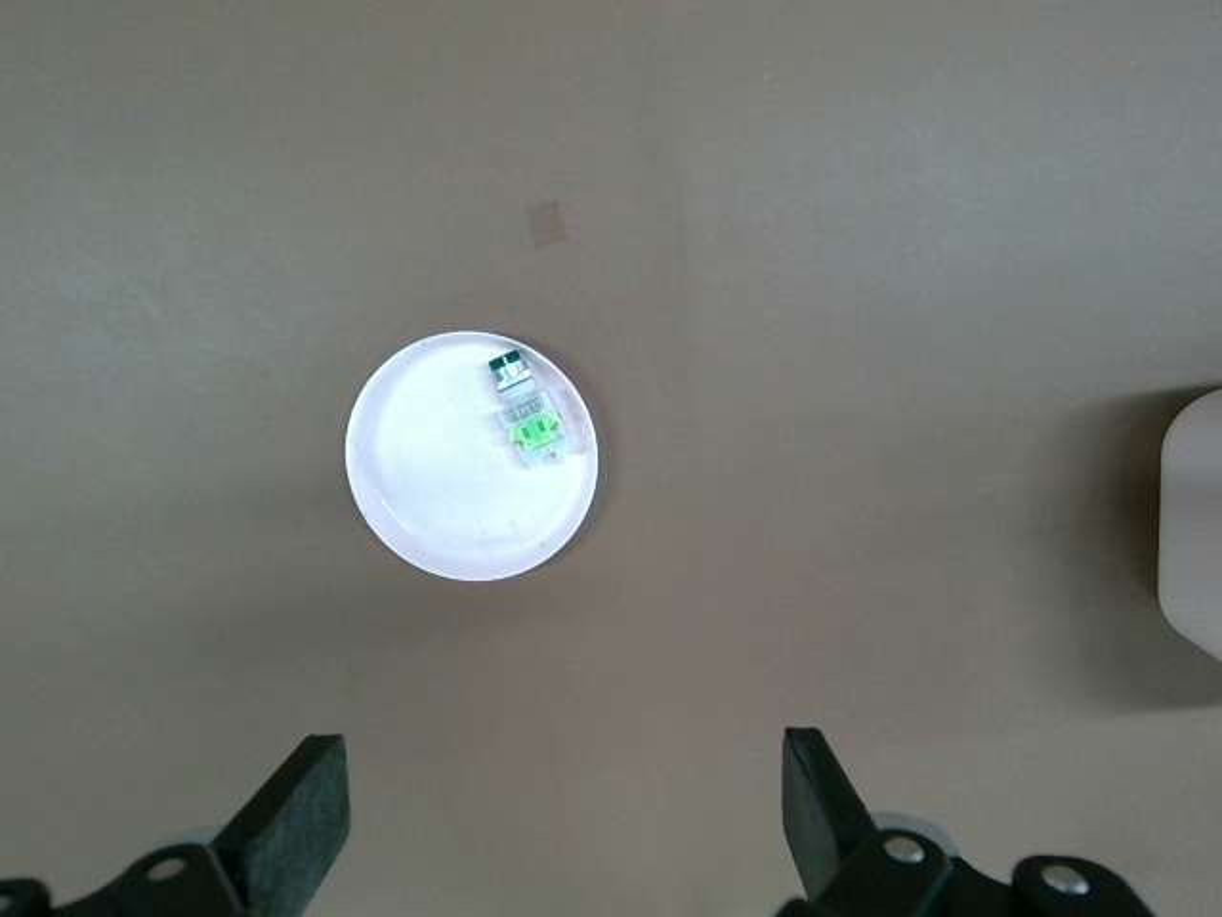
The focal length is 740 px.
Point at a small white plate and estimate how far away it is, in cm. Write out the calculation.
Pixel: (443, 488)
Edge pixels: (346, 456), (596, 456)
Span in pixels = 596 − 346 = 250 px
True span ≈ 18.4 cm
Distance = focal length × true span / span in pixels = 740 × 18.4 / 250 = 54.5 cm
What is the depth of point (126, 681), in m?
0.593
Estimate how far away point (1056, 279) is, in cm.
53.1
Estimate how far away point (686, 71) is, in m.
0.509
